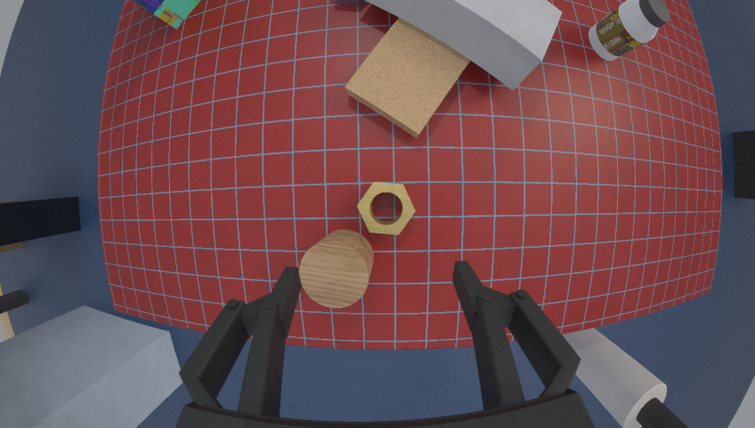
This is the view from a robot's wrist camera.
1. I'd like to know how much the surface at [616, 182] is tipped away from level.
0°
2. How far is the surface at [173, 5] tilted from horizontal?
90°
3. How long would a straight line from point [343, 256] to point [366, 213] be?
4.2 cm
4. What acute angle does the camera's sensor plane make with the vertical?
84°
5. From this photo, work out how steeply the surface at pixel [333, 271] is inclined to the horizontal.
0°
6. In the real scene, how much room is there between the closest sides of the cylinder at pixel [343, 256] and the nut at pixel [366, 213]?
1.0 cm
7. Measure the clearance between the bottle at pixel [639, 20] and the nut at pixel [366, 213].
25.3 cm
